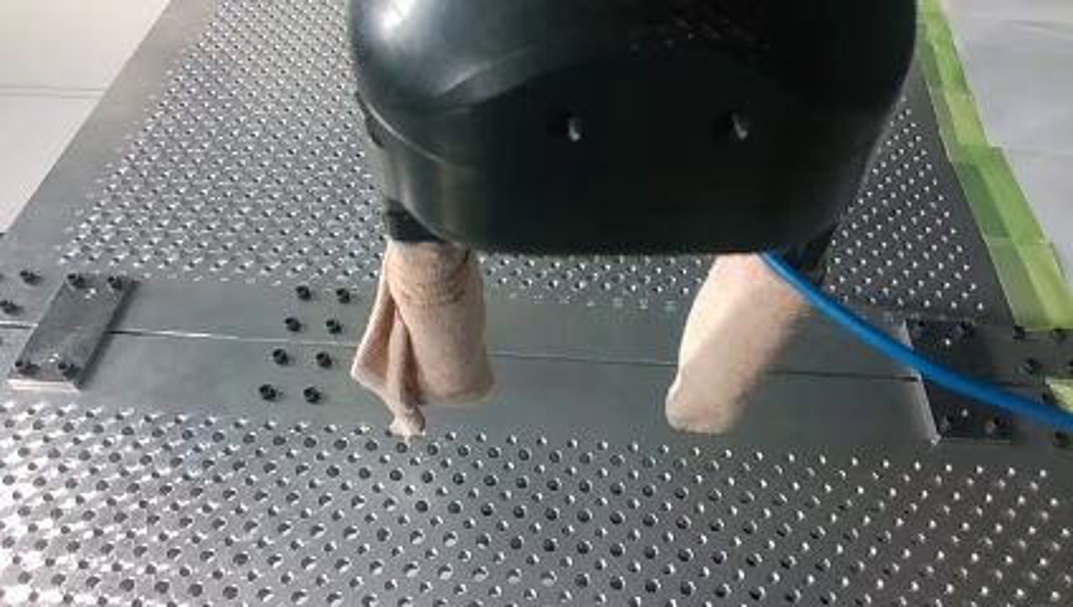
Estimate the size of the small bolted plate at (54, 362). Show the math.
True span ≈ 9.8 cm
Edges: (40, 387), (105, 276)
Span in pixels = √((105 - 40)² + (387 - 276)²) = 129 px
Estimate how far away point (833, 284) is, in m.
0.591
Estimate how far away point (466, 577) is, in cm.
44.5
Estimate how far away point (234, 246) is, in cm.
61.2
